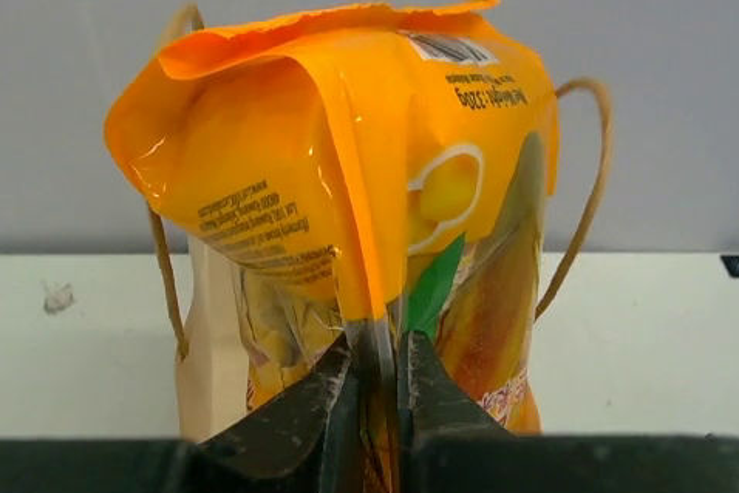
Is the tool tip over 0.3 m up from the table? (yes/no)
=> yes
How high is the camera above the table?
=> The camera is 0.510 m above the table.
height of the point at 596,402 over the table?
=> Measured up from the table, the point at 596,402 is at 0.000 m.
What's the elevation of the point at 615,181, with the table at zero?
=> The point at 615,181 is 0.109 m above the table.
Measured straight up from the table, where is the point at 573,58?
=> Relative to the table, the height of the point at 573,58 is 0.245 m.
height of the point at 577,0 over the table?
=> Relative to the table, the height of the point at 577,0 is 0.292 m.
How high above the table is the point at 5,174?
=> Relative to the table, the height of the point at 5,174 is 0.098 m.
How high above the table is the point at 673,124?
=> The point at 673,124 is 0.188 m above the table.
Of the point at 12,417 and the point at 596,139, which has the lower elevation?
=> Of the point at 12,417 and the point at 596,139, the point at 12,417 is lower.
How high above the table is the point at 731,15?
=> The point at 731,15 is 0.294 m above the table.
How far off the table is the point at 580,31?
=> Measured up from the table, the point at 580,31 is at 0.269 m.
